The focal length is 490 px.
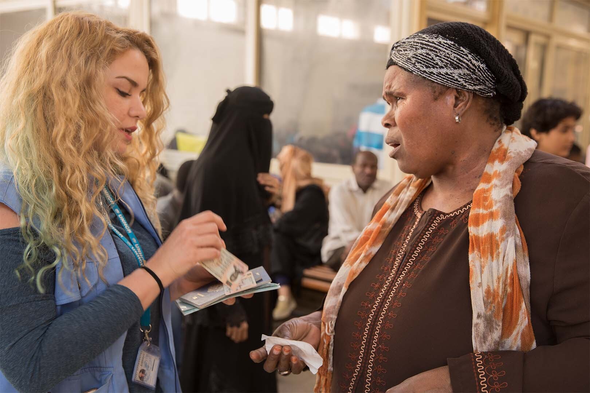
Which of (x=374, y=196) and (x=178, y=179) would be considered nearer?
(x=178, y=179)

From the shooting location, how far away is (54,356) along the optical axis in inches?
47.6

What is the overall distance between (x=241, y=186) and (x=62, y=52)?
1.48m

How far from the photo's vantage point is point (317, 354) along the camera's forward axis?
4.55 feet

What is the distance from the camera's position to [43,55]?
141 cm

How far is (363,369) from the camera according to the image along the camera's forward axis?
1415 millimetres

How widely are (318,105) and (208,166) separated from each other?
3.35 m

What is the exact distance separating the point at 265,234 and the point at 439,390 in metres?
1.85

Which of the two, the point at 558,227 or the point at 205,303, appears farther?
the point at 205,303

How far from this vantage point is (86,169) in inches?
55.5

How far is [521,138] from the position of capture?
4.59ft

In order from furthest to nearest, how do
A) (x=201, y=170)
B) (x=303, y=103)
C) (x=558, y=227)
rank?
(x=303, y=103), (x=201, y=170), (x=558, y=227)

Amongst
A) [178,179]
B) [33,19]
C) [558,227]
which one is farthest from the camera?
[33,19]

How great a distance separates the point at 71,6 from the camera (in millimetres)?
7965

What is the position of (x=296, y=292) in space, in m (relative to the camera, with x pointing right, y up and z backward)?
(0.02, -0.98, -4.96)

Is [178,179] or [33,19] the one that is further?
[33,19]

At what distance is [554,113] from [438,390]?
3.51 metres

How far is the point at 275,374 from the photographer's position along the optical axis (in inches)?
120

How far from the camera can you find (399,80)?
1.44 metres

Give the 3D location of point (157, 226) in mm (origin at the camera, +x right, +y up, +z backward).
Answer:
(-526, -116, -1858)

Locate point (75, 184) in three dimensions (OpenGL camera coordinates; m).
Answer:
(-0.61, 0.03, -1.36)

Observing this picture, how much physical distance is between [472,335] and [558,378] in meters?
0.20

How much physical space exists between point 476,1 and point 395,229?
4.85 m
